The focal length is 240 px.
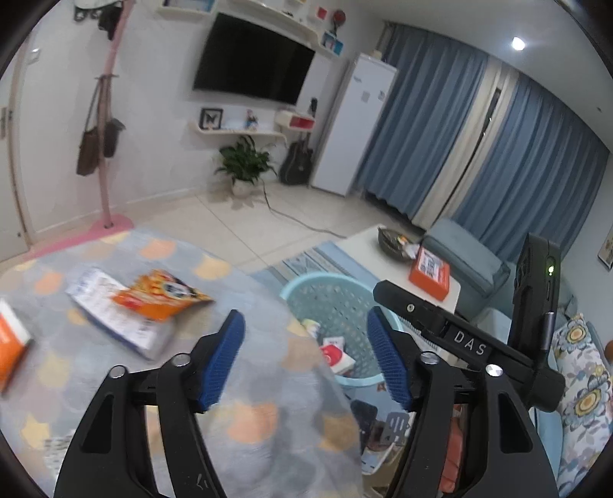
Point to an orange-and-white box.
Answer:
(10, 345)

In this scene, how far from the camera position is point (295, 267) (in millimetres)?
917

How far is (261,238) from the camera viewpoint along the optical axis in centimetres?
166.8

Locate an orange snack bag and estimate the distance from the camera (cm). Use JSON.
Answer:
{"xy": [161, 295], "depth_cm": 22.1}

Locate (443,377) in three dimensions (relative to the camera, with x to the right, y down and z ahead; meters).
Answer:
(0.045, 0.041, 0.061)

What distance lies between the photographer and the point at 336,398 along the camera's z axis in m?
0.23

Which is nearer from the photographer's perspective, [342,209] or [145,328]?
[145,328]

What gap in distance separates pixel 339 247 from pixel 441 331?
101.2 cm

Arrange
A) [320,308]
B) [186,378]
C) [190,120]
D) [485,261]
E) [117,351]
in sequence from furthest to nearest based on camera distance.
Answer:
[485,261], [190,120], [320,308], [117,351], [186,378]

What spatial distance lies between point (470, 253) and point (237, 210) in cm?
199.4

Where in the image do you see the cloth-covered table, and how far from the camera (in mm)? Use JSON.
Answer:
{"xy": [249, 383], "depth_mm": 215}

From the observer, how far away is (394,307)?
0.513 feet

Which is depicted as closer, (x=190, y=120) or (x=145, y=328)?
(x=145, y=328)

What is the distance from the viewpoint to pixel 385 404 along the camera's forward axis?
0.55 m

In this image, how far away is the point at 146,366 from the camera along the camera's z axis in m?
0.18

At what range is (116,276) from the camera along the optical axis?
0.24 m

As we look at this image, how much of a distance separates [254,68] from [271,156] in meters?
0.97

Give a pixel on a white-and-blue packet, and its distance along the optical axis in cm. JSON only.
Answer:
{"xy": [115, 318], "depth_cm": 17.1}

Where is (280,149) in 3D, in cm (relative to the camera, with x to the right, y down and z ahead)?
(-28.1, -108.0, 226.7)

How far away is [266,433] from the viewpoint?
0.18 meters

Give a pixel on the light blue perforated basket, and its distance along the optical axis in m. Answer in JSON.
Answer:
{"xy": [307, 295], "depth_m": 0.529}

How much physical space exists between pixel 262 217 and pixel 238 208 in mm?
218
